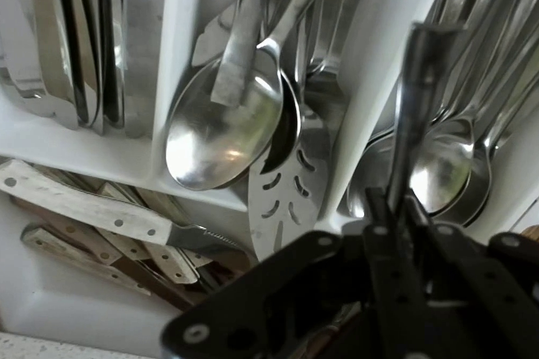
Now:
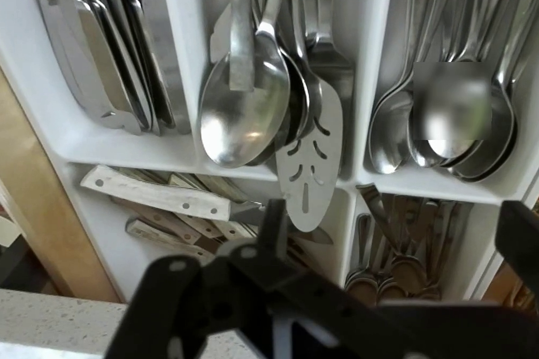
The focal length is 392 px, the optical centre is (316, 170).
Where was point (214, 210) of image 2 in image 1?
[151, 232]
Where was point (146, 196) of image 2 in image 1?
[69, 205]
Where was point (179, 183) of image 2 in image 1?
[114, 195]
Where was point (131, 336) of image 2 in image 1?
on the gripper
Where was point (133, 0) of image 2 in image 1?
out of view
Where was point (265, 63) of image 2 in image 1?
[258, 80]
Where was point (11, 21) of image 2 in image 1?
out of view
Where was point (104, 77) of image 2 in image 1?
[44, 52]
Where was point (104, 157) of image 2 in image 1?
[21, 150]
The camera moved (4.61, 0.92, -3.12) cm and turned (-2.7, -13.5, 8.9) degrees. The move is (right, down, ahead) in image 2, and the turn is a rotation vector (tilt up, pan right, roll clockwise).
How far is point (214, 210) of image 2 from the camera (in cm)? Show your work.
Match in image 1: (151, 232)
Lens distortion: small
Without the rotation = (151, 232) rotated by (2.7, 13.5, -8.9) degrees = (261, 226)
Parallax in x = 261 − 214 = 47 px
Pixels from centre = 261 − 316 = -55 px
Depth = (focal length × move right − pixels from centre × move ahead) ÷ parallax = (392 × 4.61 − (-55) × (-3.12)) ÷ 47 = (1807.12 − 171.6) ÷ 47 = 1635.52 ÷ 47 = 34.8 cm
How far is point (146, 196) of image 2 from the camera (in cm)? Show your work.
Match in image 1: (69, 205)
Lens distortion: small
Without the rotation = (69, 205) rotated by (2.7, 13.5, -8.9) degrees = (190, 211)
Parallax in x = 190 − 146 = 44 px
Pixels from centre = 190 − 316 = -126 px
Depth = (focal length × move right − pixels from centre × move ahead) ÷ parallax = (392 × 4.61 − (-126) × (-3.12)) ÷ 44 = (1807.12 − 393.12) ÷ 44 = 1414 ÷ 44 = 32.1 cm
